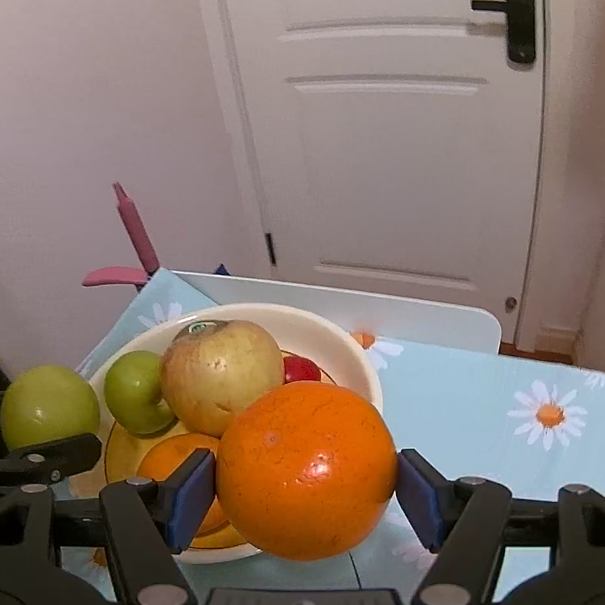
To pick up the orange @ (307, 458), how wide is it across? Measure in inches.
about 1.9 inches

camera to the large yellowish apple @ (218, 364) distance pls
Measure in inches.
about 9.7 inches

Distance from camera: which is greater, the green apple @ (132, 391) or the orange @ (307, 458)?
the green apple

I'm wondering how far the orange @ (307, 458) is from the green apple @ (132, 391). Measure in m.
about 0.192 meters

